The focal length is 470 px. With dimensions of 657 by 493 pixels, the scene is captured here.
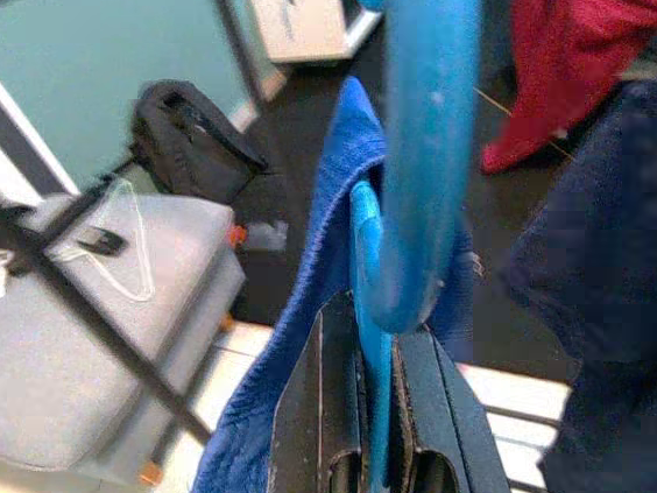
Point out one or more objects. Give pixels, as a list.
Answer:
- blue plastic hanger [417, 143]

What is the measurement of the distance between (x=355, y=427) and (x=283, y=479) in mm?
13

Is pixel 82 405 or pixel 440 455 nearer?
pixel 440 455

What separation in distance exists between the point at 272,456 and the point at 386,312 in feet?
0.090

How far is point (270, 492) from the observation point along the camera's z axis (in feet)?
0.220

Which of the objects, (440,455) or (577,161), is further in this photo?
(577,161)

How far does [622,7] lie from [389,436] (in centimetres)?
125.7

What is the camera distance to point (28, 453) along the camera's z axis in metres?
0.676

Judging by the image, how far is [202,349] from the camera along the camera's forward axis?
96.1 centimetres

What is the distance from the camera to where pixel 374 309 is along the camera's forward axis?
6.9 cm

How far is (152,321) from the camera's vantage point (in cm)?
78.8

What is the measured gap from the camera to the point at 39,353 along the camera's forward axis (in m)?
0.765

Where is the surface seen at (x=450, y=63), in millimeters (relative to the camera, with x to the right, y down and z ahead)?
(18, -27, 70)

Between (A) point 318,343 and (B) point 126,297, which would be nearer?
(A) point 318,343

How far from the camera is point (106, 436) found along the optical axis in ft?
2.314

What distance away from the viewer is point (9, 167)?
1089 millimetres

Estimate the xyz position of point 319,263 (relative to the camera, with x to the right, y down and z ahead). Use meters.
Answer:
(-0.002, 0.004, 0.117)
